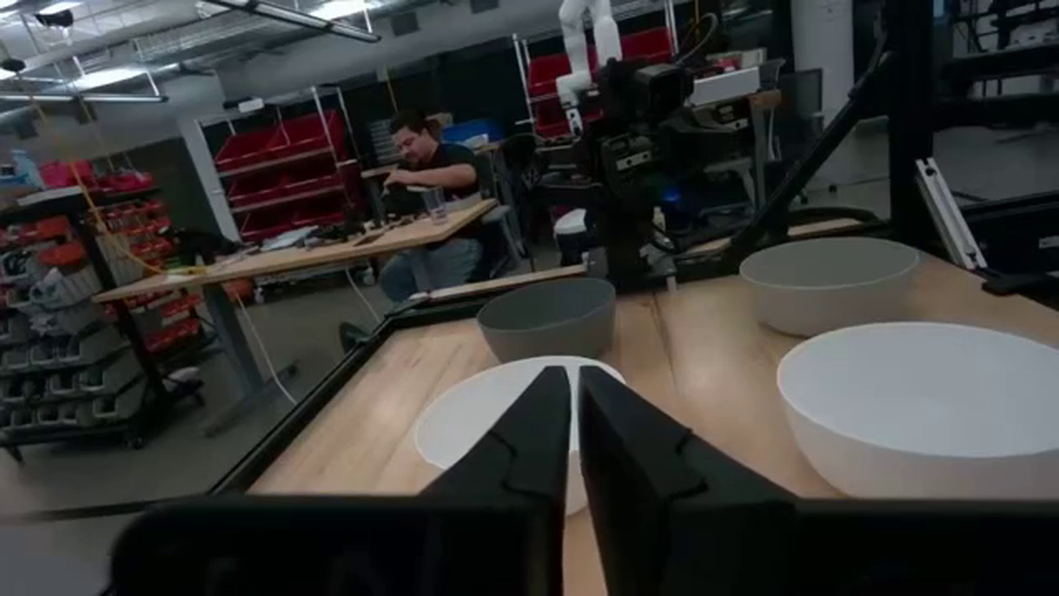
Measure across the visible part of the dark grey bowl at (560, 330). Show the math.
Actual span ≈ 15.4 cm
Opposite edges: (479, 323), (614, 316)
Span in the image = √((614 - 479)² + (323 - 316)²) = 135 px
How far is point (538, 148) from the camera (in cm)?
87.3
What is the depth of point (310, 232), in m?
2.855
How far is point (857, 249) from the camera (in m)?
0.579
